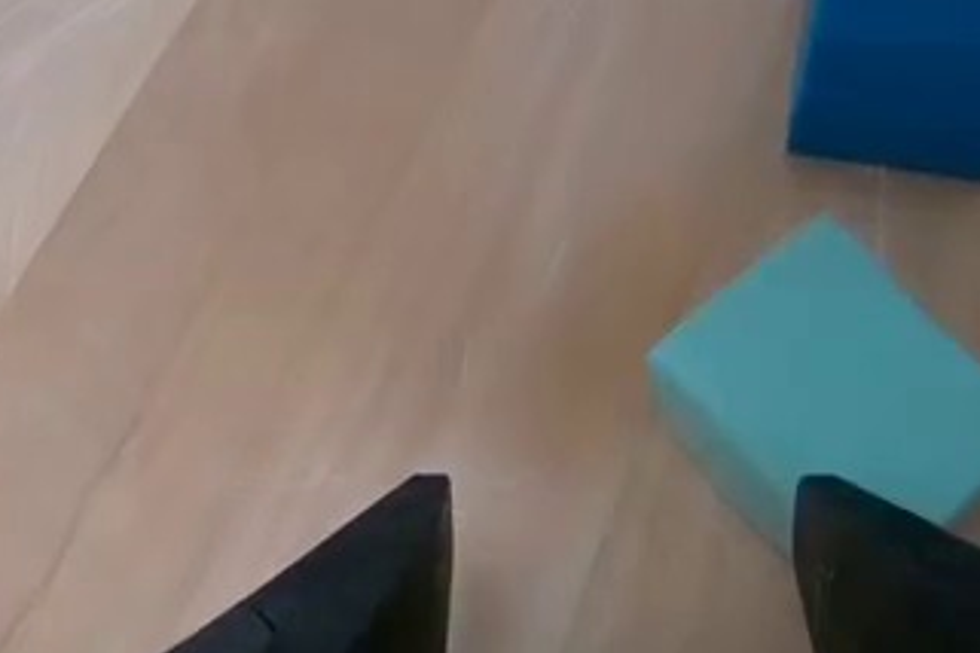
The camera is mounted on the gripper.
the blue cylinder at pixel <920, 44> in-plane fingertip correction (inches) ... right by 2 / up by 2
